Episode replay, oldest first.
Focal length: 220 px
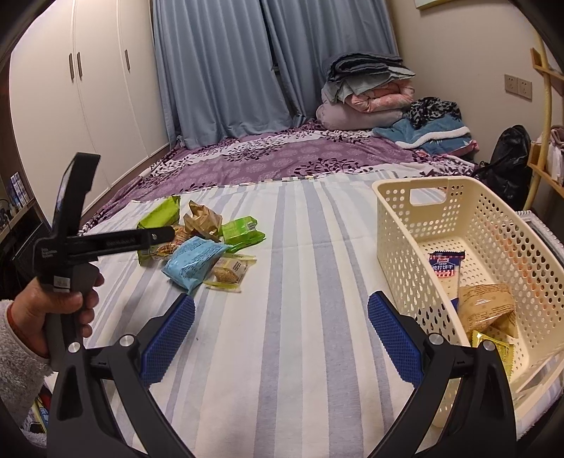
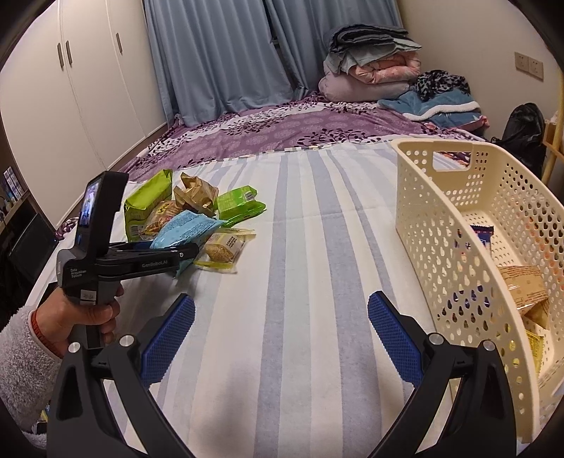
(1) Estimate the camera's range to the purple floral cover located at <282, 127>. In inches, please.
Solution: 35.8 inches.
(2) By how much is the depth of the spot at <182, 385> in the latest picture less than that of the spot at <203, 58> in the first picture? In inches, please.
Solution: 38.3 inches.
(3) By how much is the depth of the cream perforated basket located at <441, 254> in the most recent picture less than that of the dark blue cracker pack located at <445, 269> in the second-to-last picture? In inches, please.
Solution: 3.0 inches.
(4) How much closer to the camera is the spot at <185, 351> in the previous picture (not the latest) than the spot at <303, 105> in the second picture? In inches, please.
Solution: 38.2 inches.
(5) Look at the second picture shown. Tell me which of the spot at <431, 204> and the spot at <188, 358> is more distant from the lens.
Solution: The spot at <188, 358>.
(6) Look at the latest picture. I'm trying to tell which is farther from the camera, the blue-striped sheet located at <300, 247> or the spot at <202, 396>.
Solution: The blue-striped sheet located at <300, 247>.
